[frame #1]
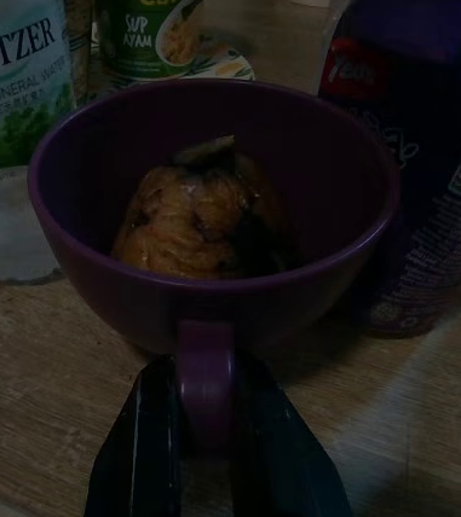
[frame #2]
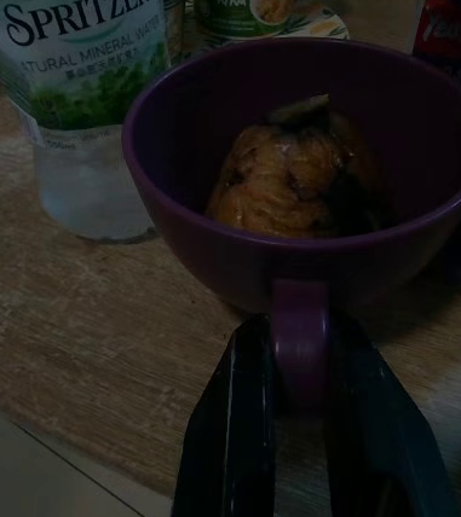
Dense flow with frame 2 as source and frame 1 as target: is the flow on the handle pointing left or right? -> left
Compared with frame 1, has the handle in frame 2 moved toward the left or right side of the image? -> right
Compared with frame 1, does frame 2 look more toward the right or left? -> left
